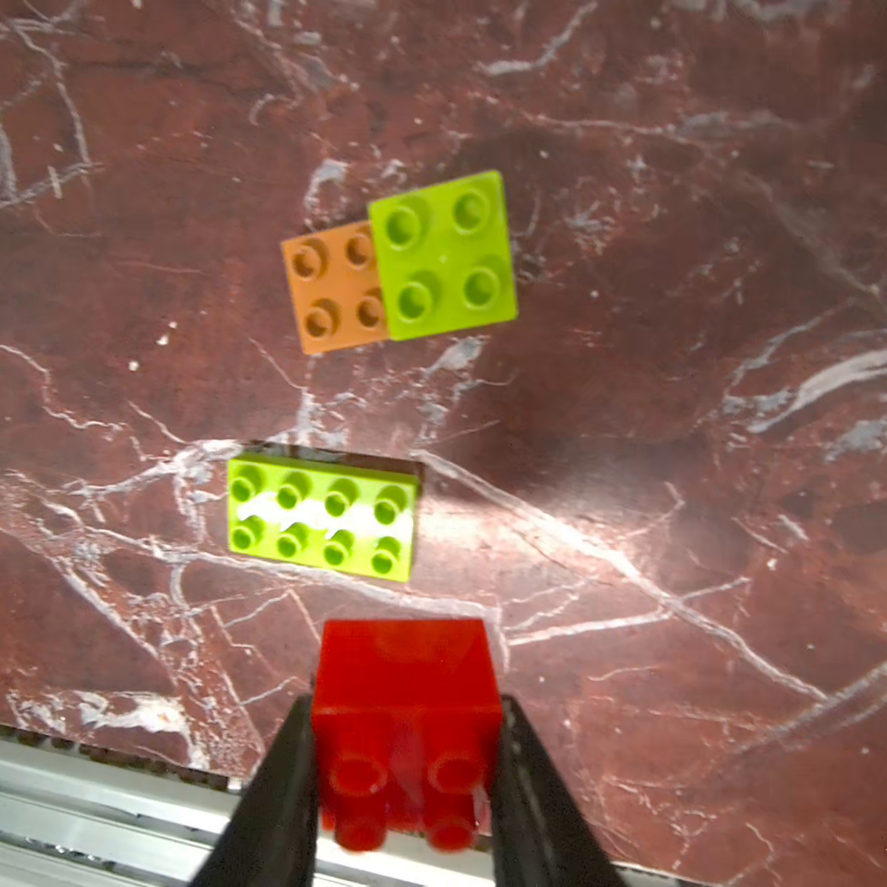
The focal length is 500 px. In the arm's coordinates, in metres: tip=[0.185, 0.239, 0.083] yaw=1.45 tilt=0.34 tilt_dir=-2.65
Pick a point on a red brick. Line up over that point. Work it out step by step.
Red brick: pixel (407, 677)
Where the gripper would land: (405, 719)
Offset right in the picture ≈ 0.002 m
Offset up in the picture ≈ 0.013 m
Picture right, in the arm's axes = (cos(yaw), sin(yaw)) = (cos(1.45), sin(1.45)) = (0.121, 0.993)
Picture up, in the arm's axes = (-sin(yaw), cos(yaw)) = (-0.993, 0.121)
Move = offset right · picture right + offset up · picture up = 0.002 · (0.121, 0.993) + 0.013 · (-0.993, 0.121) = (-0.013, 0.004) m
Goal = tip + move = (0.185, 0.239) + (-0.013, 0.004) = (0.172, 0.243) m
Length of the move = √((-0.013)² + 0.004²) = 0.014 m
Lined up to begin with (within 0.02 m)? 0.014 < 0.02, so yes
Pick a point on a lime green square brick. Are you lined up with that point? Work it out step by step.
Lime green square brick: pixel (441, 255)
Where the gripper would land: (405, 719)
Offset right in the picture ≈ 0.001 m
Offset up in the picture ≈ 0.085 m
Picture right, in the arm's axes = (cos(yaw), sin(yaw)) = (cos(1.45), sin(1.45)) = (0.121, 0.993)
Picture up, in the arm's axes = (-sin(yaw), cos(yaw)) = (-0.993, 0.121)
Move = offset right · picture right + offset up · picture up = 0.001 · (0.121, 0.993) + 0.085 · (-0.993, 0.121) = (-0.084, 0.011) m
Goal = tip + move = (0.185, 0.239) + (-0.084, 0.011) = (0.101, 0.250) m
Length of the move = √((-0.084)² + 0.011²) = 0.085 m
Lined up (within 0.02 m)? 0.085 ≥ 0.02, so no
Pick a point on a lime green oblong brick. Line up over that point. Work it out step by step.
Lime green oblong brick: pixel (324, 516)
Where the gripper would land: (405, 719)
Offset right in the picture ≈ -0.039 m
Offset up in the picture ≈ 0.013 m
Picture right, in the arm's axes = (cos(yaw), sin(yaw)) = (cos(1.45), sin(1.45)) = (0.121, 0.993)
Picture up, in the arm's axes = (-sin(yaw), cos(yaw)) = (-0.993, 0.121)
Move = offset right · picture right + offset up · picture up = -0.039 · (0.121, 0.993) + 0.013 · (-0.993, 0.121) = (-0.018, -0.037) m
Goal = tip + move = (0.185, 0.239) + (-0.018, -0.037) = (0.167, 0.202) m
Length of the move = √((-0.018)² + (-0.037)²) = 0.041 m
Lined up to begin with (within 0.02 m)? 0.041 ≥ 0.02, so no
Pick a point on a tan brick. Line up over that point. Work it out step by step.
Tan brick: pixel (331, 288)
Where the gripper would land: (405, 719)
Offset right in the picture ≈ -0.035 m
Offset up in the picture ≈ 0.079 m
Picture right, in the arm's axes = (cos(yaw), sin(yaw)) = (cos(1.45), sin(1.45)) = (0.121, 0.993)
Picture up, in the arm's axes = (-sin(yaw), cos(yaw)) = (-0.993, 0.121)
Move = offset right · picture right + offset up · picture up = -0.035 · (0.121, 0.993) + 0.079 · (-0.993, 0.121) = (-0.083, -0.025) m
Goal = tip + move = (0.185, 0.239) + (-0.083, -0.025) = (0.102, 0.214) m
Length of the move = √((-0.083)² + (-0.025)²) = 0.087 m
Lined up to begin with (within 0.02 m)? 0.087 ≥ 0.02, so no
